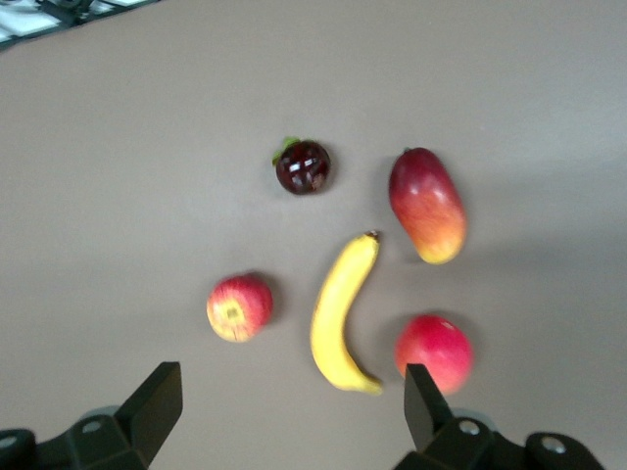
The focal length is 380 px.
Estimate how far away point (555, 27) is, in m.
0.388
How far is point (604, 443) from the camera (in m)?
0.423
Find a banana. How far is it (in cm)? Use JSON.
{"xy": [354, 264], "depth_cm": 41.2}
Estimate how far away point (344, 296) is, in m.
0.416
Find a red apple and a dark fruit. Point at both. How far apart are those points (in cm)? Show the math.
Red apple: at (240, 299), depth ≈ 41.0 cm
Dark fruit: at (304, 162), depth ≈ 39.6 cm
Difference across the image ≈ 16.1 cm
Depth difference = 41.0 - 39.6 = 1.4 cm
Total distance = √(difference across the image² + depth difference²) = √(16.1² + 1.4²) = 16.2 cm
